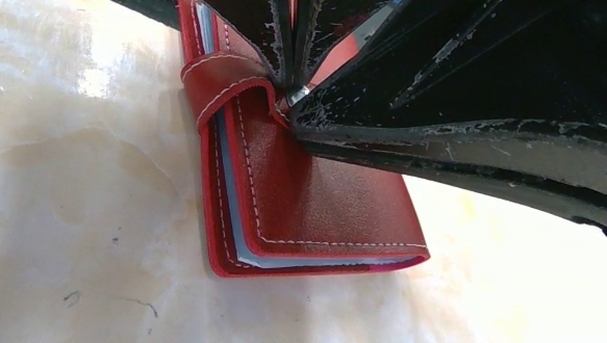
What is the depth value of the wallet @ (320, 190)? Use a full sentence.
In camera coordinates, the wallet @ (320, 190) has a depth of 134 millimetres.

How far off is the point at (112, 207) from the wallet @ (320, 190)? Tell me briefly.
The wallet @ (320, 190) and the point at (112, 207) are 58 millimetres apart.

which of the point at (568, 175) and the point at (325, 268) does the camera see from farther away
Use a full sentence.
Of the point at (568, 175) and the point at (325, 268), the one farther from the camera is the point at (325, 268).

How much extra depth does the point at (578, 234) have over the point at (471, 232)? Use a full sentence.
Along the depth axis, the point at (578, 234) lies beyond the point at (471, 232) by 77 millimetres.

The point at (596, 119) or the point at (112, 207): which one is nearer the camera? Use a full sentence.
Of the point at (596, 119) and the point at (112, 207), nearest the camera position is the point at (596, 119).

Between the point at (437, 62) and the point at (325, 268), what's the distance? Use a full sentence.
The real-world distance between the point at (437, 62) and the point at (325, 268) is approximately 69 millimetres.

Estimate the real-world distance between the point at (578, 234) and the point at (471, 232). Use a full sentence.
Measured point to point, the point at (578, 234) and the point at (471, 232) are 120 millimetres apart.

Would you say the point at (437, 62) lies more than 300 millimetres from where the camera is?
no

